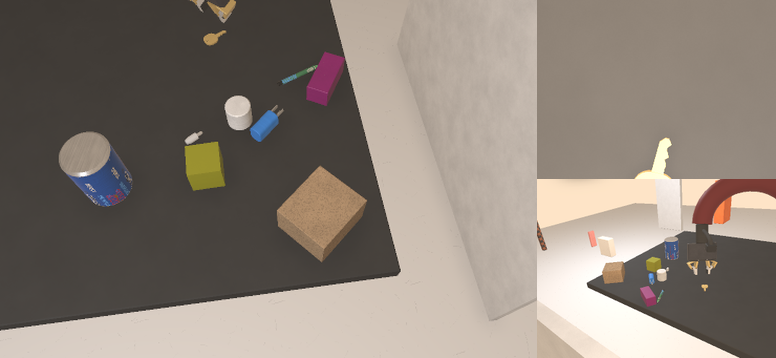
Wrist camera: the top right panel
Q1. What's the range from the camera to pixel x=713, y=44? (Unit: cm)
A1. Looks like 18.7 centimeters.

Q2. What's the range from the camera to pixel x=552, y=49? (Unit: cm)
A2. Looks like 19.0 centimeters.

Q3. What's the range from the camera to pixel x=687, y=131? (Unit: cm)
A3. Looks like 19.2 centimeters.

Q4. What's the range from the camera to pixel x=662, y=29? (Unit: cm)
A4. Looks like 18.7 centimeters.

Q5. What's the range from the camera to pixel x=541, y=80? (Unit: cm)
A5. Looks like 19.1 centimeters.

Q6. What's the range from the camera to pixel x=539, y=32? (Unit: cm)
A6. Looks like 18.9 centimeters.

